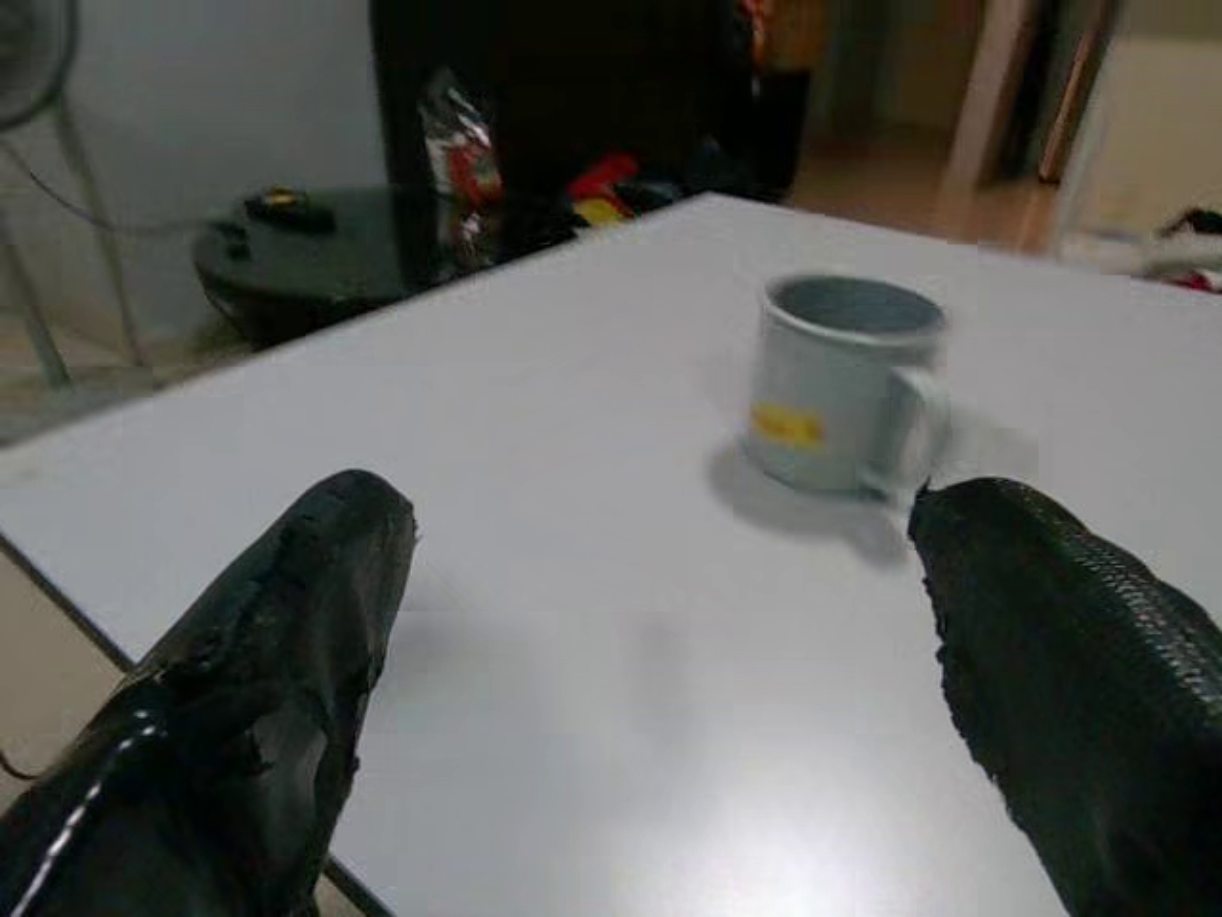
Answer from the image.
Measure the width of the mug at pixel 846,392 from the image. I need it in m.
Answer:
0.073 m.
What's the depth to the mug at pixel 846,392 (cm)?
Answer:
29.9 cm.
